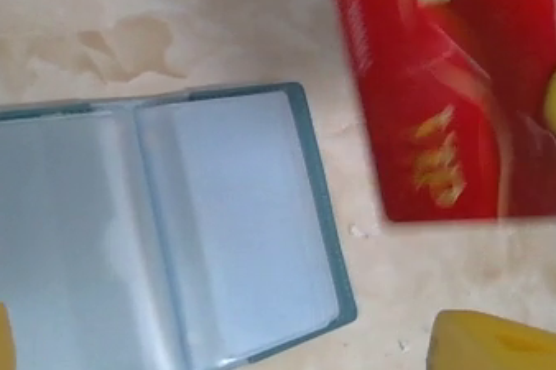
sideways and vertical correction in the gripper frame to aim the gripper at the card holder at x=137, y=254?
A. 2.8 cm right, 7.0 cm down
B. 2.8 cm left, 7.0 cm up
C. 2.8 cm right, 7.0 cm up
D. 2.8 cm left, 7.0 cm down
D
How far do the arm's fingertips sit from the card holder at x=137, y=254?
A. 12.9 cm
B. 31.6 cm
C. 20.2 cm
A
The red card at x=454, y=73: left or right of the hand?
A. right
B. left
A
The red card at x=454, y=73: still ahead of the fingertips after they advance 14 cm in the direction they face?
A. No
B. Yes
A
